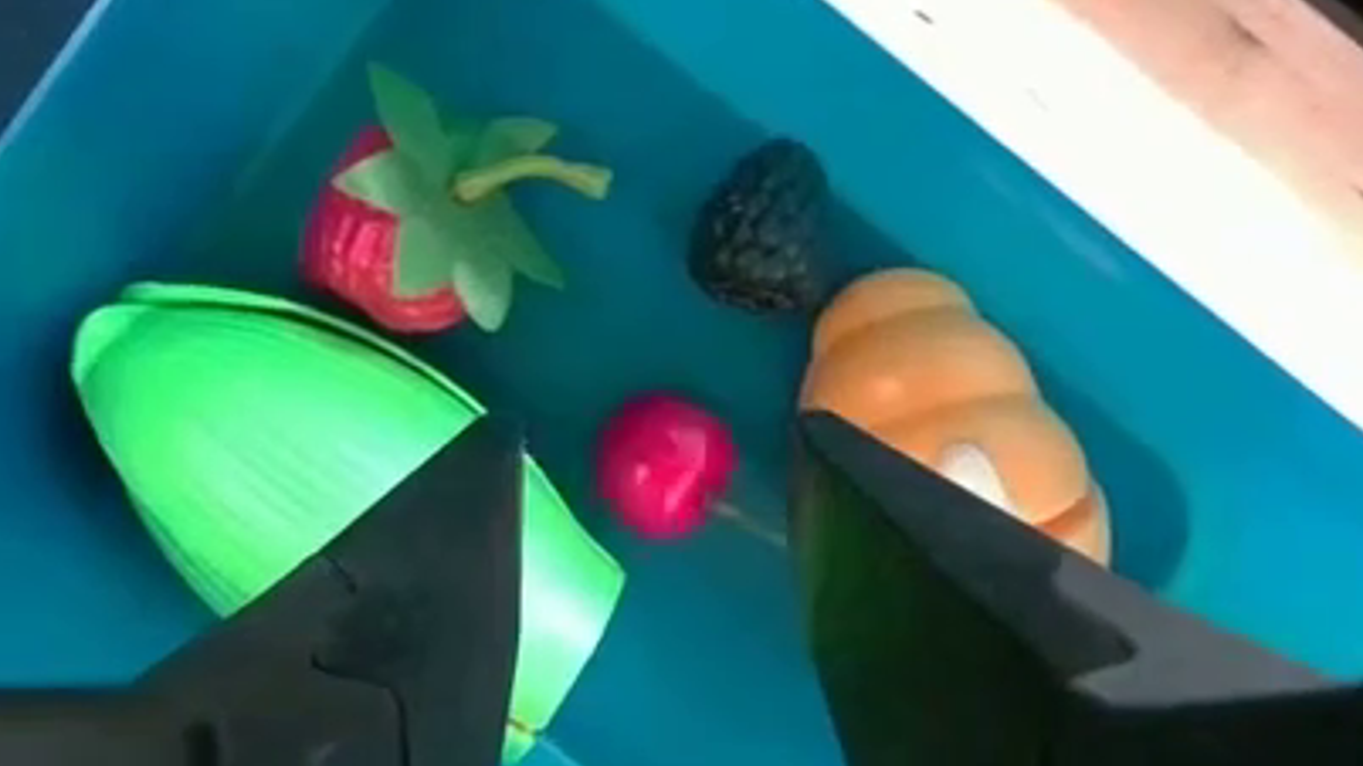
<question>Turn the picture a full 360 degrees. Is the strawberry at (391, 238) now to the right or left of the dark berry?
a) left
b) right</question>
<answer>a</answer>
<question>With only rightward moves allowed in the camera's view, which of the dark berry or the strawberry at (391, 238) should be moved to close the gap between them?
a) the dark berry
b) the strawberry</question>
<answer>b</answer>
